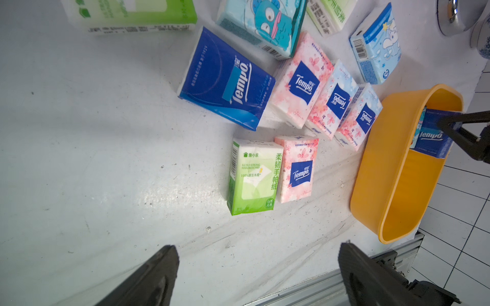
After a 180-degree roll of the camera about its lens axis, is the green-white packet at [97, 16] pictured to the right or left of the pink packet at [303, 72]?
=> right
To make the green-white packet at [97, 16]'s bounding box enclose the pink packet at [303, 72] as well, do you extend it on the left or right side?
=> right
